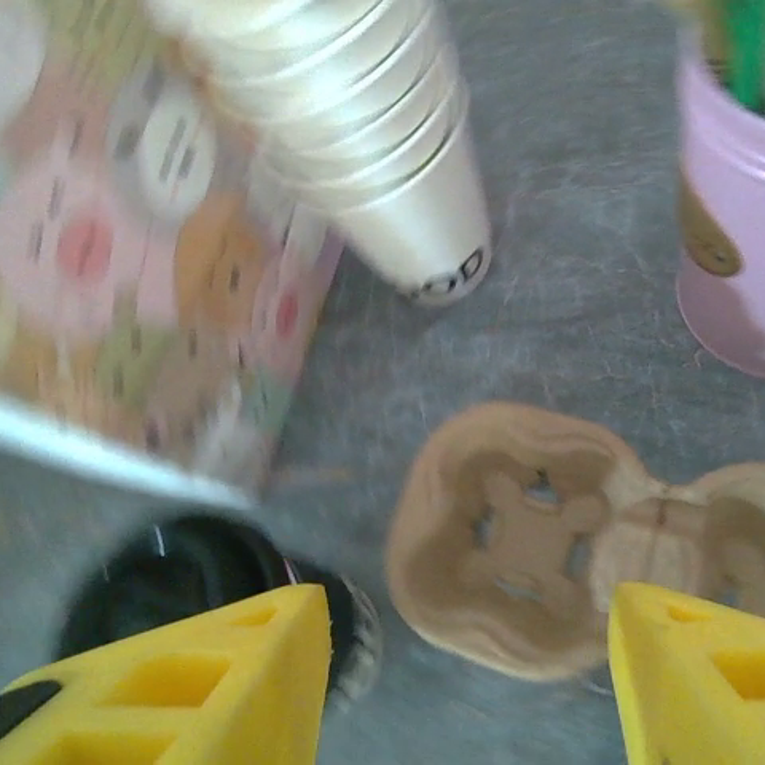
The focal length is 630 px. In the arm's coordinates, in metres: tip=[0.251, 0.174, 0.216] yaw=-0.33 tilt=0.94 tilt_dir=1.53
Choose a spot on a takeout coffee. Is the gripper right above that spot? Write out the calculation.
Takeout coffee: pixel (187, 590)
Going straight down, the gripper lands at: (635, 643)
Error right in the picture ≈ -0.123 m
Error up in the picture ≈ 0.014 m
Picture right, in the arm's axes = (cos(yaw), sin(yaw)) = (cos(-0.33), sin(-0.33)) = (0.946, -0.324)
Picture up, in the arm's axes = (-sin(yaw), cos(yaw)) = (0.324, 0.946)
Move = error right × picture right + error up × picture up = -0.123 × (0.946, -0.324) + 0.014 × (0.324, 0.946) = (-0.112, 0.053) m
Goal = tip + move = (0.251, 0.174) + (-0.112, 0.053) = (0.139, 0.227) m
Length of the move = √((-0.112)² + 0.053²) = 0.124 m
Lined up (within 0.02 m)? 0.124 ≥ 0.02, so no
